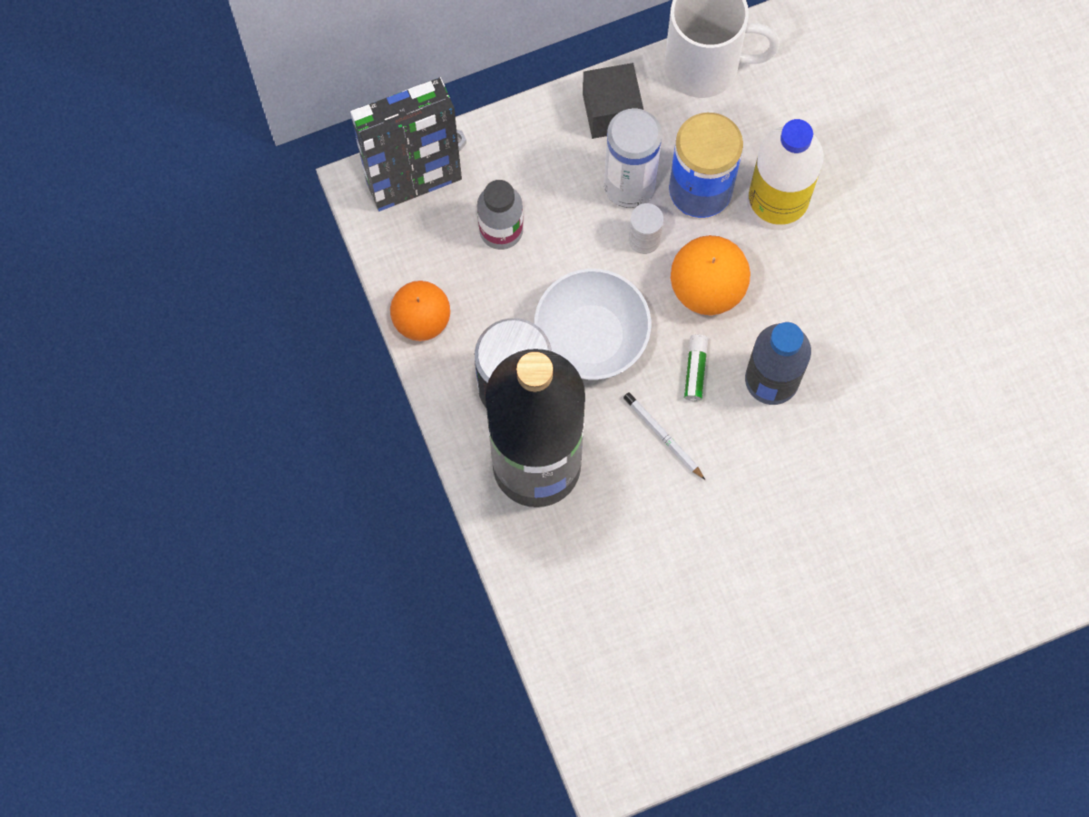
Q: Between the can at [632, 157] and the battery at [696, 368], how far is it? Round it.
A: I get 22 cm.
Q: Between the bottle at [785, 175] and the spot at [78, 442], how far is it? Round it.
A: I get 115 cm.
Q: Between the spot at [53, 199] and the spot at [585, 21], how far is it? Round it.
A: I get 78 cm.
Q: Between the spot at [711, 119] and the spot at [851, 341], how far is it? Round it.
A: I get 27 cm.
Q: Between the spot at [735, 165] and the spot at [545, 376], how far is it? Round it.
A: I get 39 cm.
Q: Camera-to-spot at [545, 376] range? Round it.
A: 165 cm from the camera.
